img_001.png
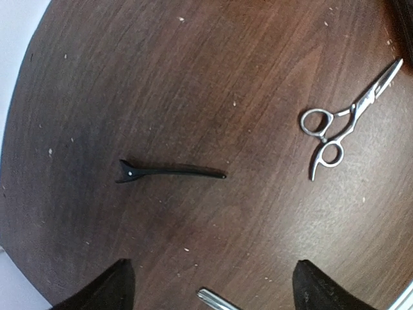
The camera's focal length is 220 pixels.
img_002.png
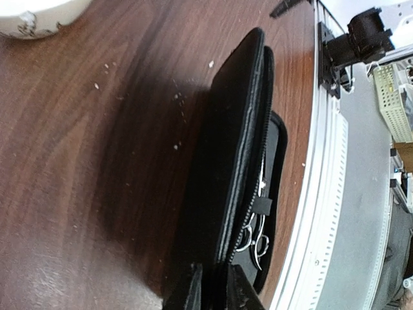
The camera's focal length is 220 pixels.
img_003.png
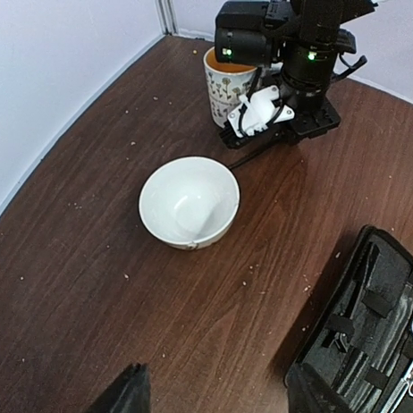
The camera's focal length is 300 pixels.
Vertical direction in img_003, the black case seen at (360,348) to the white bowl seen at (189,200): up.
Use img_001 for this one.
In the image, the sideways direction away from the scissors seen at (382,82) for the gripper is left.
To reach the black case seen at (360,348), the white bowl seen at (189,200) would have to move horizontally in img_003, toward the right.
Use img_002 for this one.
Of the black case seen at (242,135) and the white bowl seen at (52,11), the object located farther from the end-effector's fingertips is the white bowl.
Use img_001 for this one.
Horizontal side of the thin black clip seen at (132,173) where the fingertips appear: right
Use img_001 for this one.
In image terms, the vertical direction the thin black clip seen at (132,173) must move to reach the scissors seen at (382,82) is up.
